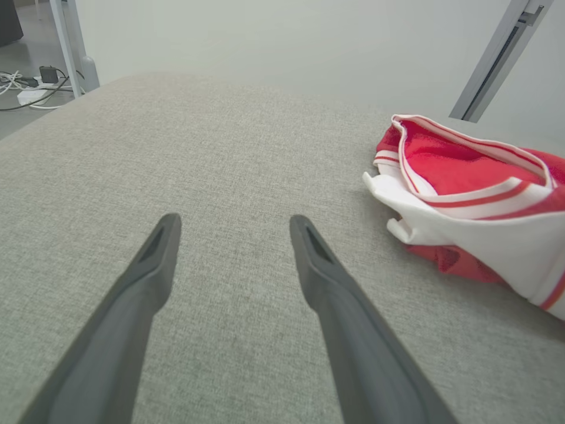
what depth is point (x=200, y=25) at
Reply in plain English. Estimated at 66.3 centimetres.
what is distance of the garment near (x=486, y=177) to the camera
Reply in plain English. Estimated at 21.8 centimetres.
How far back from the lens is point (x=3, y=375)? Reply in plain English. Maybe 11.2 centimetres.
